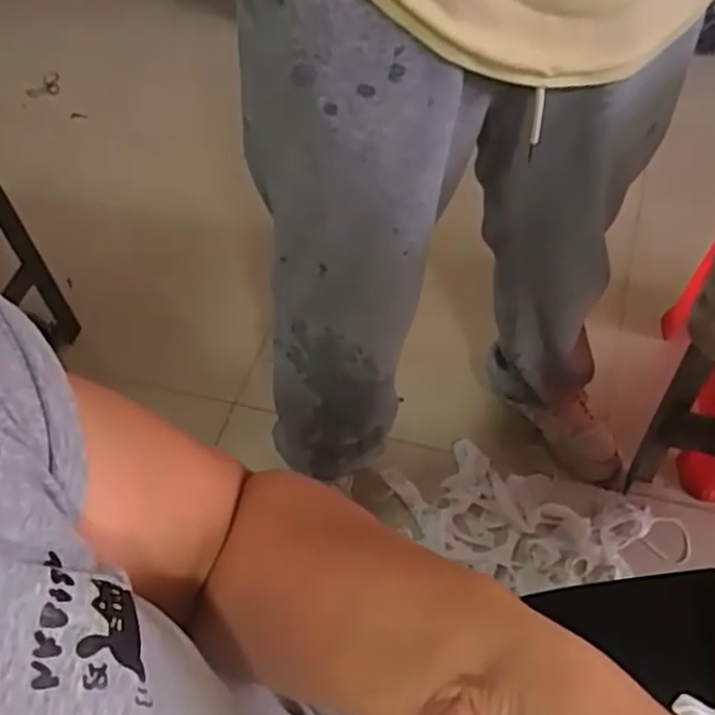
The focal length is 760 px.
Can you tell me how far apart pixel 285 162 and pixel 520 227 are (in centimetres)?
26.4

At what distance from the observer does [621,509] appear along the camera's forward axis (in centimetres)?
116.1

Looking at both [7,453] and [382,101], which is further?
[382,101]

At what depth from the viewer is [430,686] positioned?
0.220 metres

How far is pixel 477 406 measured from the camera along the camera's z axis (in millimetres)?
1349

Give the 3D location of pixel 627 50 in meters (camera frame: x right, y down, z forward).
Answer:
(0.192, -0.215, 0.555)

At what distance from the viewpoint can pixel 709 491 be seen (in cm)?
116.1

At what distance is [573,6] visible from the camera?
1.667 feet

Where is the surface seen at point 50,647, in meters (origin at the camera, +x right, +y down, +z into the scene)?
(-0.081, 0.077, 0.197)

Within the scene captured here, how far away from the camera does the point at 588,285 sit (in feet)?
2.638

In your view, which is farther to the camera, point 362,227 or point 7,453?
point 362,227

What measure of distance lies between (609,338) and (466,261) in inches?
13.43

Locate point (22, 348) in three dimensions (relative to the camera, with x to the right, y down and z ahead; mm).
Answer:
(-112, -2, 257)

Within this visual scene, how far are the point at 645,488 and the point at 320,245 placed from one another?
2.505 feet

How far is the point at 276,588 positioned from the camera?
1.004 feet

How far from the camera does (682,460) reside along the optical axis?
1.171 metres

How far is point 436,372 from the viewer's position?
4.398 ft

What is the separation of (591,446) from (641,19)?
74.9 cm

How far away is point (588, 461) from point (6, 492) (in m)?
1.082

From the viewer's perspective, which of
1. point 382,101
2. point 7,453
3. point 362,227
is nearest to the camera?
point 7,453

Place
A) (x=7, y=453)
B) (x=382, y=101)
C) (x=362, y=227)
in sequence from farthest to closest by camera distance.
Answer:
(x=362, y=227), (x=382, y=101), (x=7, y=453)

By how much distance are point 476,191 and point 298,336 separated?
0.383m
